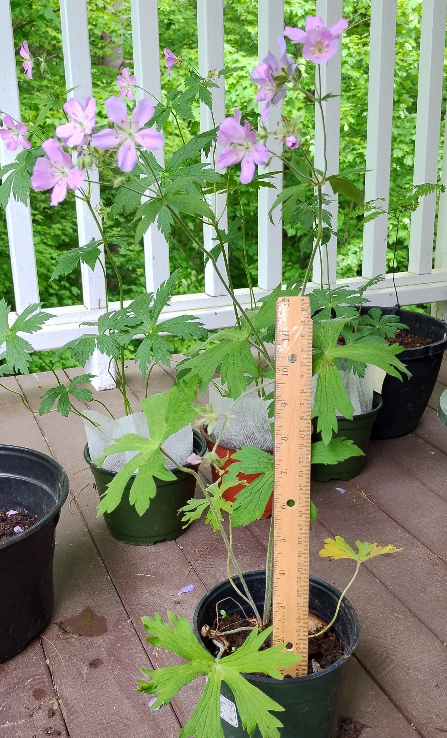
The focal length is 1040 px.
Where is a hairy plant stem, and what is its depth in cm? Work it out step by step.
Location: (121, 301)
Opposite edges: (88, 198), (131, 413)
Size in the image = sqrt((131 - 88)^2 + (413 - 198)^2) = 219 px
Real size ≈ 23.7 cm
Depth = focal length * real size / size in the image = 1040 * 23.7 / 219 = 112.5 cm
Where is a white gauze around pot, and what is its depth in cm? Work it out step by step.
Location: (136, 427)
Opposite edges: (85, 433), (192, 446)
Size in the image = sqrt((192 - 85)^2 + (446 - 433)^2) = 108 px
Real size ≈ 11.1 cm
Depth = focal length * real size / size in the image = 1040 * 11.1 / 108 = 106.9 cm
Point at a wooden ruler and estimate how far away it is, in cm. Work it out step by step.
Location: (293, 477)
Opposite edges: (293, 297), (293, 675)
Size in the image = 675 - 297 = 378 px
Real size ≈ 28.2 cm
Depth = focal length * real size / size in the image = 1040 * 28.2 / 378 = 77.6 cm
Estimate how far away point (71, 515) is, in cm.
116.6
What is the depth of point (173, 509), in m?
1.092
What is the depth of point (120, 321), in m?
1.030
